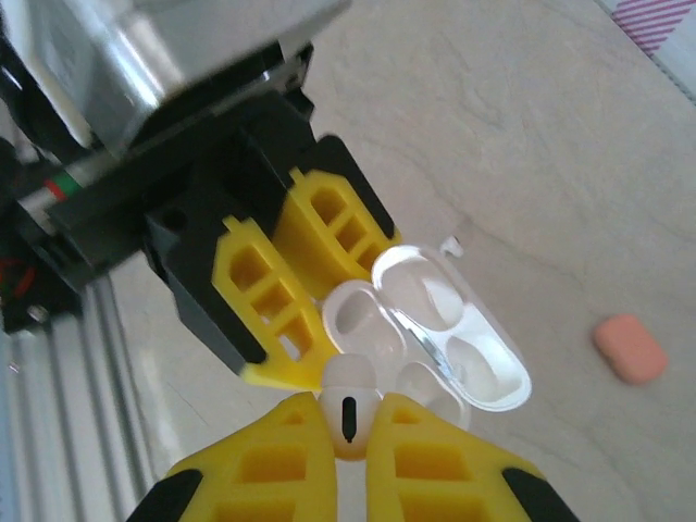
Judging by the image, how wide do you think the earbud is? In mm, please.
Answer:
The earbud is roughly 12mm across.
